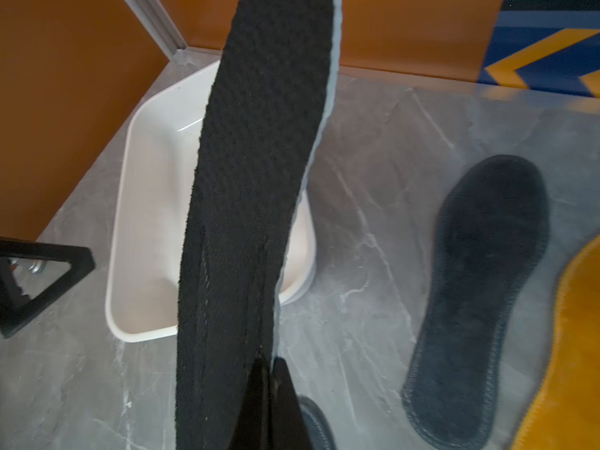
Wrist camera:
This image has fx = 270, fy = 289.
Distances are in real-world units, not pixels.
**Question:** How long would a straight line from the spot at [518, 207] to the spot at [527, 201] be?
**Answer:** My estimate is 10 millimeters.

**Question:** Please report how much more distance separates the camera from the spot at [527, 201] than from the spot at [50, 299].
**Answer:** About 115 millimeters.

**Question:** Work out which of the spot at [415, 8] and the spot at [558, 241] is closer to the camera.
**Answer:** Pretty sure it's the spot at [558, 241].

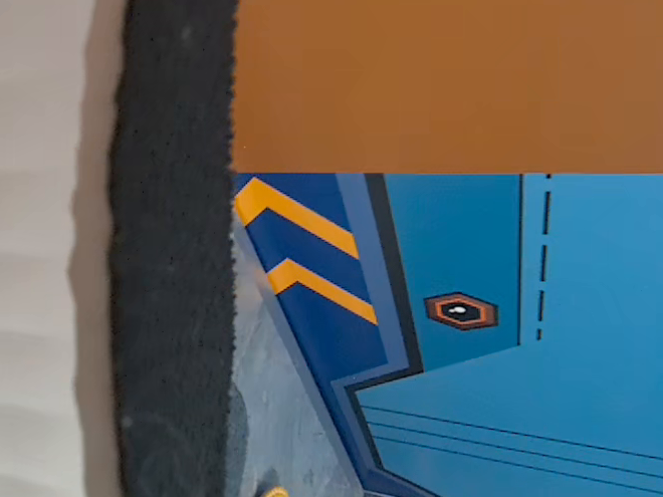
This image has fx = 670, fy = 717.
**Question:** How long would a straight line from the spot at [137, 49] to the spot at [339, 137] be?
**Answer:** My estimate is 307 millimeters.

**Question:** Please report how much more distance separates the camera from the spot at [372, 356] than from the spot at [475, 47].
**Answer:** About 261 millimeters.

**Question:** Work out which of the spot at [307, 48] and the spot at [598, 398] is closer to the camera.
**Answer:** Pretty sure it's the spot at [307, 48].

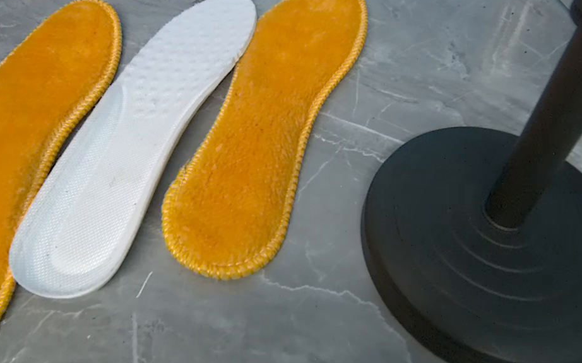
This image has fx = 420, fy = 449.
**Question:** How long would a straight line from the spot at [201, 261] to the spot at [311, 50] be?
**Answer:** My estimate is 149 millimeters.

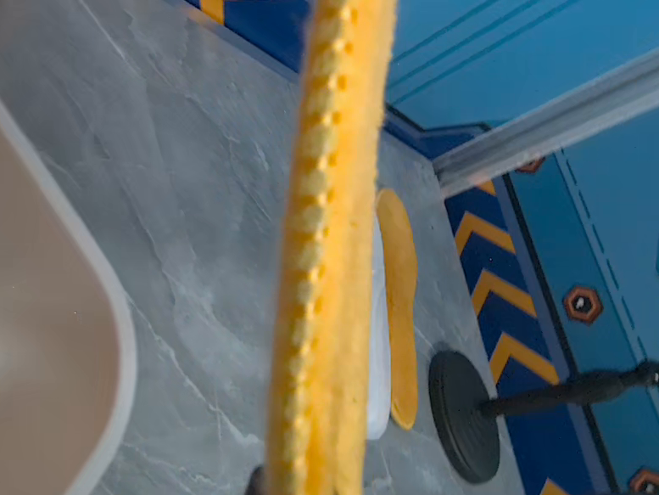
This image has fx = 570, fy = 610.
**Question:** How long would a straight line from the spot at [298, 332] to the spot at [508, 204] be?
**Answer:** My estimate is 784 millimeters.

